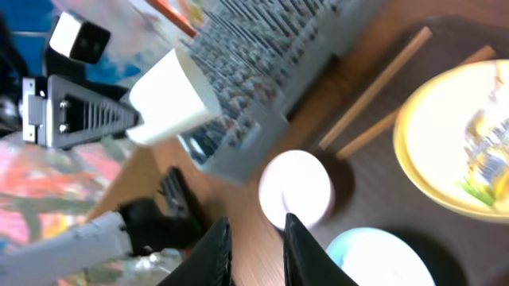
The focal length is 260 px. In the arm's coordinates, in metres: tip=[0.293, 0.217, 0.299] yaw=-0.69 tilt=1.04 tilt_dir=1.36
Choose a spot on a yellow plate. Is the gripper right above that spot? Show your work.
Yellow plate: pixel (441, 106)
Going straight down, the gripper lands at: (404, 255)
Offset right in the image ≈ 0.081 m
Offset up in the image ≈ 0.180 m
Image right, in the arm's axes = (cos(yaw), sin(yaw)) = (cos(-0.69), sin(-0.69)) = (0.771, -0.637)
Image up, in the arm's axes = (-sin(yaw), cos(yaw)) = (0.637, 0.771)
Move = offset right × image right + offset up × image up = 0.081 × (0.771, -0.637) + 0.180 × (0.637, 0.771) = (0.177, 0.087) m
Target = tip + move = (0.293, 0.217) + (0.177, 0.087) = (0.470, 0.304) m
Distance to move = √(0.177² + 0.087²) = 0.197 m
Lined up (within 0.02 m)? 0.197 ≥ 0.02, so no
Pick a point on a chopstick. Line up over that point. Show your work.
Chopstick: pixel (425, 34)
Going straight down, the gripper lands at: (404, 255)
Offset right in the image ≈ 0.093 m
Offset up in the image ≈ 0.304 m
Image right, in the arm's axes = (cos(yaw), sin(yaw)) = (cos(-0.69), sin(-0.69)) = (0.771, -0.637)
Image up, in the arm's axes = (-sin(yaw), cos(yaw)) = (0.637, 0.771)
Move = offset right × image right + offset up × image up = 0.093 × (0.771, -0.637) + 0.304 × (0.637, 0.771) = (0.265, 0.175) m
Target = tip + move = (0.293, 0.217) + (0.265, 0.175) = (0.558, 0.392) m
Distance to move = √(0.265² + 0.175²) = 0.318 m
Already lined up (within 0.02 m)? 0.318 ≥ 0.02, so no
